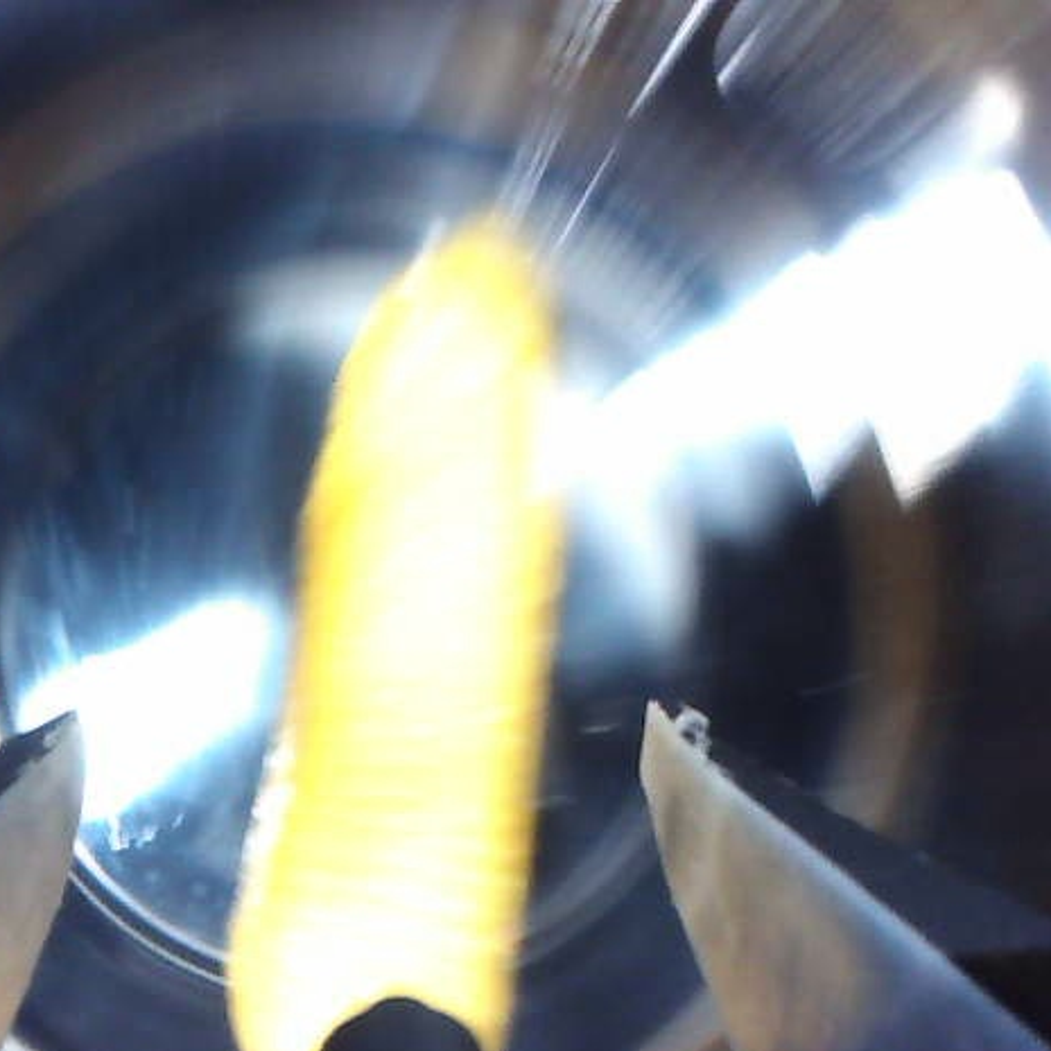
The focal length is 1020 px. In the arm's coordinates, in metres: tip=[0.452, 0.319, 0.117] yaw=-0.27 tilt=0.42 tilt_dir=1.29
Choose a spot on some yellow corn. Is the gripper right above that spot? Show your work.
Yellow corn: at (414, 681)
Where the gripper would land: (384, 729)
Error right in the picture ≈ 0.003 m
Error up in the picture ≈ 0.006 m
Picture right, in the arm's axes = (cos(yaw), sin(yaw)) = (cos(-0.27), sin(-0.27)) = (0.964, -0.267)
Picture up, in the arm's axes = (-sin(yaw), cos(yaw)) = (0.267, 0.964)
Move = error right * picture right + error up * picture up = 0.003 * (0.964, -0.267) + 0.006 * (0.267, 0.964) = (0.004, 0.005) m
Target = tip + move = (0.452, 0.319) + (0.004, 0.005) = (0.456, 0.324) m
Length of the move = sqrt(0.004^2 + 0.005^2) = 0.006 m
Lined up (within 0.02 m)? 0.006 < 0.02, so yes
